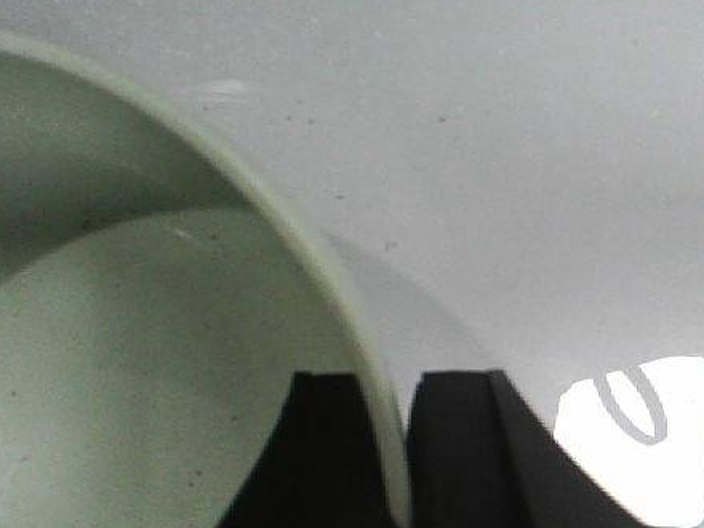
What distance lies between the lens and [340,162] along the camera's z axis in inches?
6.81

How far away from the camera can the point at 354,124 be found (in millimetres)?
171

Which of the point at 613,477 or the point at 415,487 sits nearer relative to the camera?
the point at 415,487

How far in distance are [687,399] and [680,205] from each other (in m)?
0.042

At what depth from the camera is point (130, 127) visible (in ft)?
0.493

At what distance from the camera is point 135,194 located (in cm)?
16.0

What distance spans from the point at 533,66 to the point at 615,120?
0.068 feet

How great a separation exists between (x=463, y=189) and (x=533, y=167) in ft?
0.052

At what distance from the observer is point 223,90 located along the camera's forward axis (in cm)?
17.5

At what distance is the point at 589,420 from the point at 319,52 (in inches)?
3.93

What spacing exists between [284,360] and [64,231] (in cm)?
5.2

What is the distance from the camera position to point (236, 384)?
0.163 m

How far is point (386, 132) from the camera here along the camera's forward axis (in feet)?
0.559

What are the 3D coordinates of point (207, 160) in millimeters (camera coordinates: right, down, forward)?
(-29, -21, 161)

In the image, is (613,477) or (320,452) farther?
(613,477)

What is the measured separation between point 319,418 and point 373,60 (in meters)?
0.093

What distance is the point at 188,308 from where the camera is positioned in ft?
0.537

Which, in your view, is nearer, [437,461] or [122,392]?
[437,461]

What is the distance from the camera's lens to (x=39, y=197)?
15.6 centimetres

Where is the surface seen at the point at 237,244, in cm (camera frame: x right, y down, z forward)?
(-2.3, -0.4, 16.0)

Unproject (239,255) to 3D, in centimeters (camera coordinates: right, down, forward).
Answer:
(-2.3, -0.2, 16.0)
